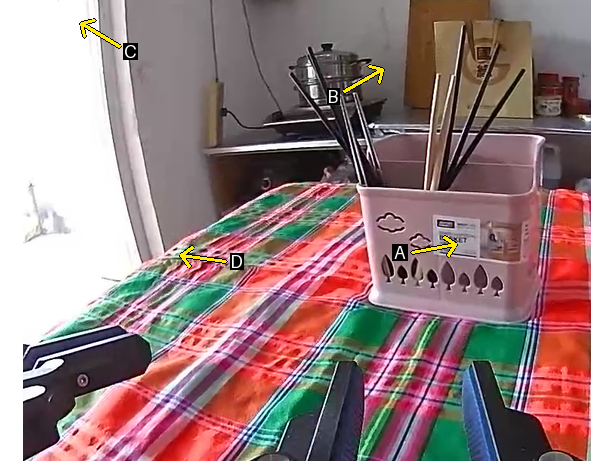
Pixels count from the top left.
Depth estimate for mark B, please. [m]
Approximately 1.77 m.
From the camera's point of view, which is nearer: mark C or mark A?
Looks like mark A.
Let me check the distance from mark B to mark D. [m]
1.42 m or so.
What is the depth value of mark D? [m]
About 0.61 m.
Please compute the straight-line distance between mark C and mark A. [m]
1.55 m or so.
